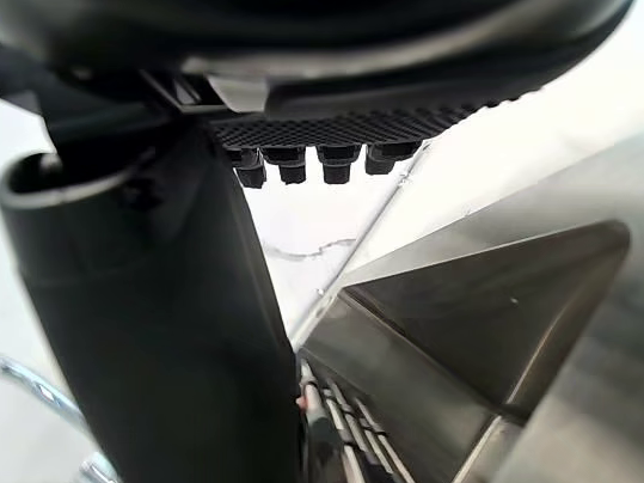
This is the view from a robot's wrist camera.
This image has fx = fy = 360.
depth of the spot at [324, 61]: 47 mm
the spot at [133, 319]–the spot at [642, 471] distance: 114 mm
the spot at [54, 54] → the spot at [415, 203] length: 520 mm
range offset the spot at [642, 471] behind the spot at [133, 319]: 32 mm
